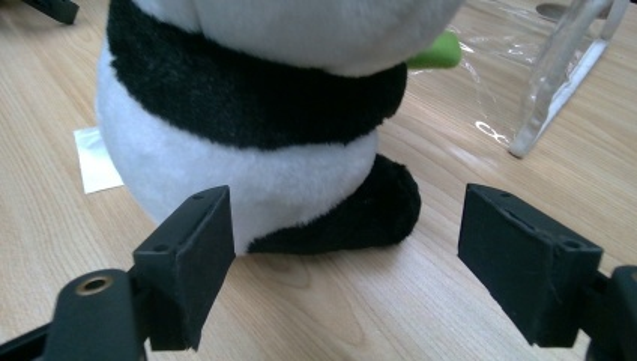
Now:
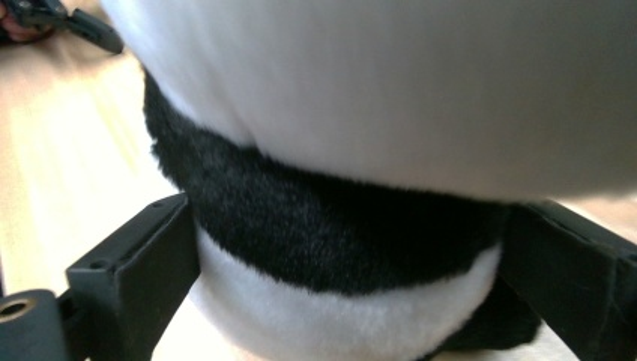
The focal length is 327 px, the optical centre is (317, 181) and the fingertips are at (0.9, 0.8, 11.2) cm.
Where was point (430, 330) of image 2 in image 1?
[320, 185]
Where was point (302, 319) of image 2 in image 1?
[231, 173]
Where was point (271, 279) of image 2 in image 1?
[209, 141]
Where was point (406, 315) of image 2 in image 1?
[302, 169]
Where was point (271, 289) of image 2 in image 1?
[209, 151]
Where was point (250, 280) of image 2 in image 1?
[194, 146]
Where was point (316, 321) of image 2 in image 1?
[240, 173]
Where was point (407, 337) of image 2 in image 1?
[306, 188]
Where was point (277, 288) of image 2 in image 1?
[213, 149]
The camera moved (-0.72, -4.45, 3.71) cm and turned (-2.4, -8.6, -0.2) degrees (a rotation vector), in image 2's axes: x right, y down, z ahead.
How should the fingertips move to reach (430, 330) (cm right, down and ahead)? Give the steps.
Match in image 1: (320, 185)
Lens distortion: small
Corrected for the turn = (320, 185) rotated by (2.4, 8.6, 0.2) degrees = (370, 171)
Disparity in y = 171 − 330 = -159 px
Pixels from centre = 171 − 181 = -10 px
Depth = (focal length × move down − pixels from centre × move ahead) / disparity = (327 × (-4.45) − (-10) × 3.71) / (-159) = (-1455.15 − (-37.1)) / (-159) = -1418.05 / (-159) = 8.9 cm
Right of the camera = (x − centre x) × depth / focal length = (430 − 317) × 8.9 / 327 = 3.1 cm
Down from the camera = (y − centre y) × depth / focal length = (330 − 181) × 8.9 / 327 = 4.1 cm
From the fingertips = (right, down, depth) − fingertips = (3.1, 4.1, 8.9) − (0.9, 0.8, 11.2) = (2.2, 3.3, -2.3) cm
Between the fingers? no
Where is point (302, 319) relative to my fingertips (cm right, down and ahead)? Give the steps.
Match in image 1: (231, 173)
Lens distortion: small
Corrected for the turn = (231, 173) rotated by (2.4, 8.6, 0.2) degrees = (282, 159)
Disparity in y = 159 − 319 = -160 px
Pixels from centre = 159 − 181 = -22 px
Depth = (focal length × move down − pixels from centre × move ahead) / disparity = (327 × (-4.45) − (-22) × 3.71) / (-160) = (-1455.15 − (-81.62)) / (-160) = -1373.53 / (-160) = 8.6 cm
Right of the camera = (x − centre x) × depth / focal length = (302 − 317) × 8.6 / 327 = -0.4 cm
Down from the camera = (y − centre y) × depth / focal length = (319 − 181) × 8.6 / 327 = 3.6 cm
From the fingertips = (right, down, depth) − fingertips = (-0.4, 3.6, 8.6) − (0.9, 0.8, 11.2) = (-1.3, 2.8, -2.6) cm
Between the fingers? no
